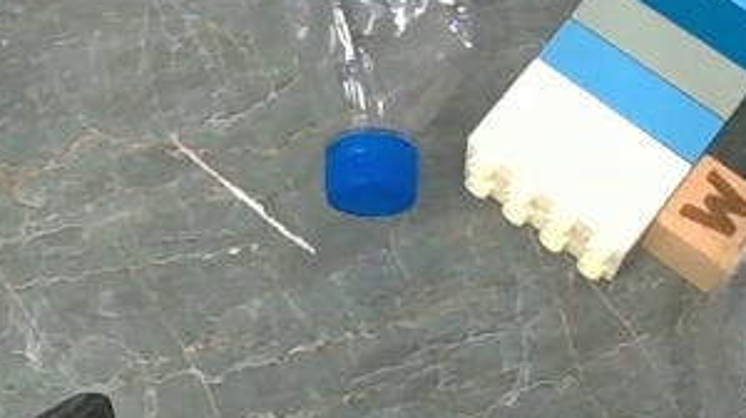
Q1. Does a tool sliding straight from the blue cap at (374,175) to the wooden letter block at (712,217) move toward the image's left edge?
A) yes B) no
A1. B

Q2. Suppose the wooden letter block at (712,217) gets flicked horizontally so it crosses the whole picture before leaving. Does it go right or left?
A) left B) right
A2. A

